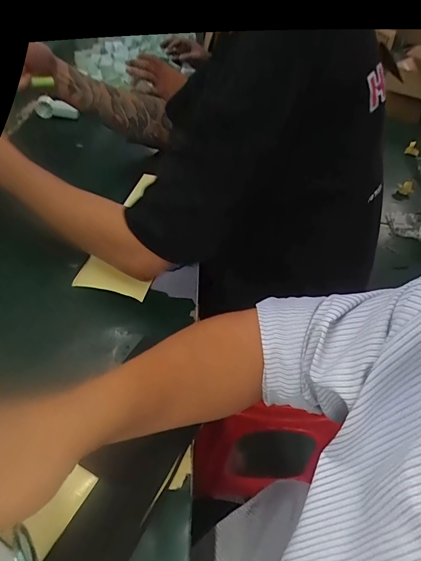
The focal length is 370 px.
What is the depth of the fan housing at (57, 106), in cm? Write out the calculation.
Endpoints: (36, 104), (78, 118)
Real size ≈ 10.2 cm
Apparent size = √((78 − 36)² + (118 − 104)²) = 44 px
Depth = focal length × real size / apparent size = 370 × 10.2 / 44 = 85.8 cm
